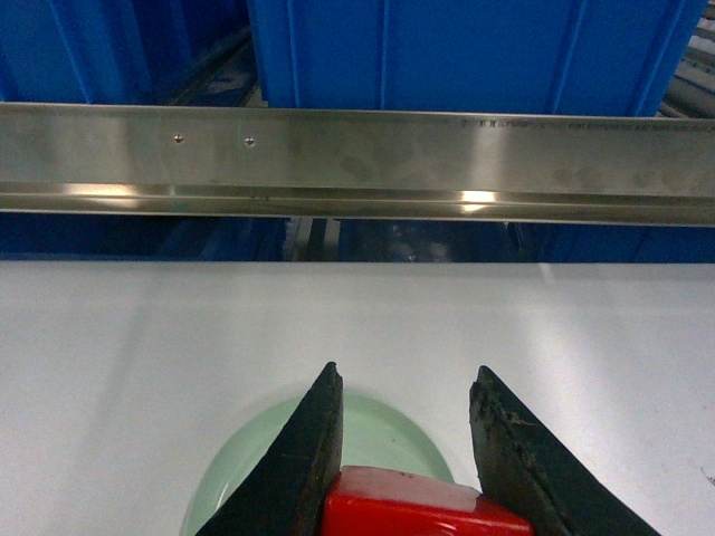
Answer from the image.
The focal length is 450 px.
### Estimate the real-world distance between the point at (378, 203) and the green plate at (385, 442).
I'd say 20.2 cm.

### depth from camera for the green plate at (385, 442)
It's about 34.5 cm away.

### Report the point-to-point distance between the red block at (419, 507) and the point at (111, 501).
approx 33.2 cm

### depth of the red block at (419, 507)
It's roughly 6.9 cm from the lens.

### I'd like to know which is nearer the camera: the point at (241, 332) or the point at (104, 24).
Closer: the point at (104, 24)

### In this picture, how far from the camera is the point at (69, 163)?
That's 36.9 cm.

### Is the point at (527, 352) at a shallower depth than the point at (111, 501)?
no

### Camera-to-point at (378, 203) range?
Close to 40.1 cm.

